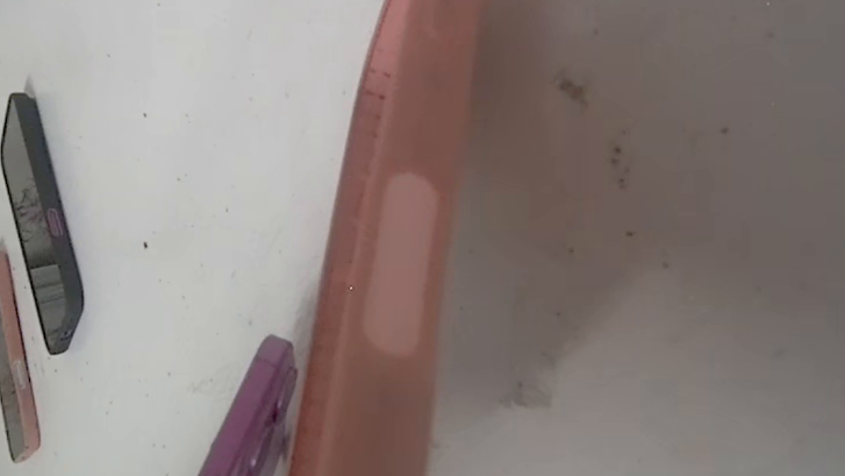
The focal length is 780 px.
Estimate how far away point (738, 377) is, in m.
0.132
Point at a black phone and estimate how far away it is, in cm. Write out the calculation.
Location: (30, 179)
Edges: (10, 94), (68, 346)
Span in pixels = sqrt((68 - 10)^2 + (346 - 94)^2) = 259 px
Physical span: about 15.8 cm
Distance = focal length * physical span / span in pixels = 780 * 15.8 / 259 = 47.6 cm
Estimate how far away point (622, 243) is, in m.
0.148
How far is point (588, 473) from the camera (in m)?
0.160
